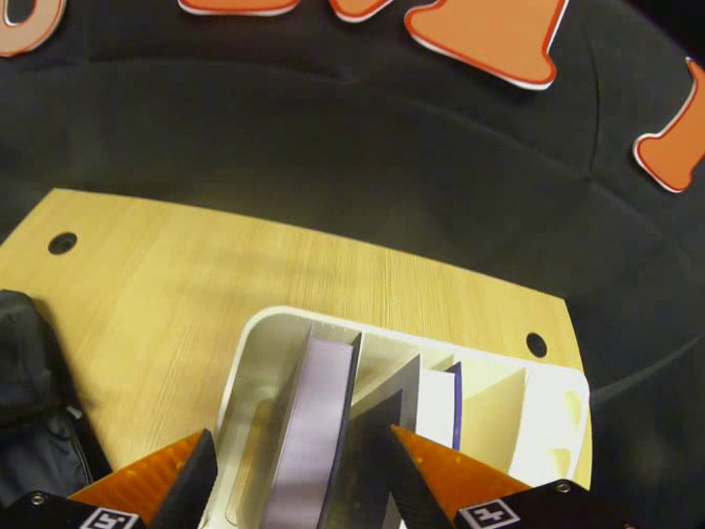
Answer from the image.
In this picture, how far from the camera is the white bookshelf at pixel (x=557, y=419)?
roughly 9.7 inches
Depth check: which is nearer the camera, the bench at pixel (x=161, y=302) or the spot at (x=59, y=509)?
the spot at (x=59, y=509)
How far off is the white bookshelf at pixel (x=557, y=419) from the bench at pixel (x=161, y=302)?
roughly 19.3 inches
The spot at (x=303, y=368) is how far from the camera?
roughly 6.6 inches
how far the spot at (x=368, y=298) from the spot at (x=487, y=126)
roughly 12.2 inches
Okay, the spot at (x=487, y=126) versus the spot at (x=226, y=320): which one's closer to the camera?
the spot at (x=487, y=126)
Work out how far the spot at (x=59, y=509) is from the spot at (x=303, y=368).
roughly 5.4 inches
